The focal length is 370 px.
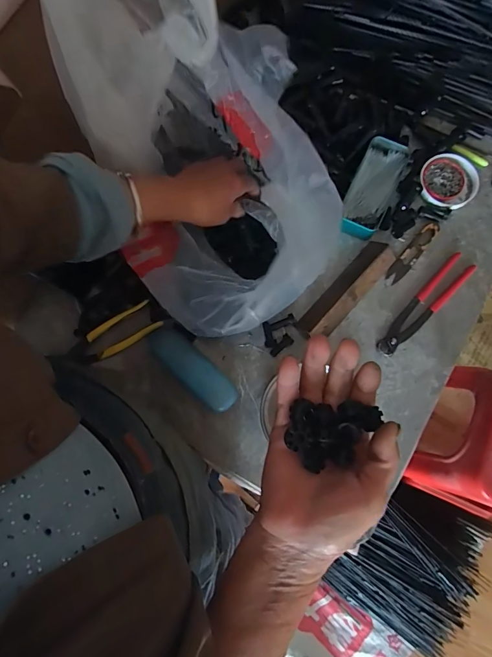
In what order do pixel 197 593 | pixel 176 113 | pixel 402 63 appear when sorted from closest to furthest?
pixel 197 593
pixel 176 113
pixel 402 63

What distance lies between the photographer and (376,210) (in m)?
0.582

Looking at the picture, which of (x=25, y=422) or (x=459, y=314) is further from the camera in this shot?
(x=459, y=314)

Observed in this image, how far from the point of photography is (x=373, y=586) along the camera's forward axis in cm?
118.9

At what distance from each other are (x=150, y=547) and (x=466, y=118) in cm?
78.3

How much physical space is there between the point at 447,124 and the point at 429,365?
0.423m

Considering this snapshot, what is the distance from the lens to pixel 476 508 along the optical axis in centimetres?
118.9

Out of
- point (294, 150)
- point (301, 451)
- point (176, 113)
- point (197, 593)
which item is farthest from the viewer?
point (176, 113)

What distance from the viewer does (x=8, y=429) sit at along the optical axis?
0.620 feet

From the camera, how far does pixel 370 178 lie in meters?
0.592

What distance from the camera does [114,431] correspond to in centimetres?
31.6

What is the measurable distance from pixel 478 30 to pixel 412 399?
2.102 ft

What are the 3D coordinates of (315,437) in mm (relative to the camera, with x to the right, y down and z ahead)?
(50, 78, 267)

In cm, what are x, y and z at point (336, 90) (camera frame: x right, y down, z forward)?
(15.2, -40.0, 62.6)

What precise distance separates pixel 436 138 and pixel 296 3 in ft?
1.078

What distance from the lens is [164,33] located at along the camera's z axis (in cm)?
27.0

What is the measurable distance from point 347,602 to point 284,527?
129.3cm

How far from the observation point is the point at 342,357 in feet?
0.895

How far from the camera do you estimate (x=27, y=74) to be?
0.400 m

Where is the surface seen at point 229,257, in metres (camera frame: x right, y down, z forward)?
(-0.023, -0.100, 0.524)

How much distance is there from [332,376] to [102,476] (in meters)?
0.175

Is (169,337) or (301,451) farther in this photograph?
(169,337)

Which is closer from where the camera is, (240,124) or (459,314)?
(240,124)
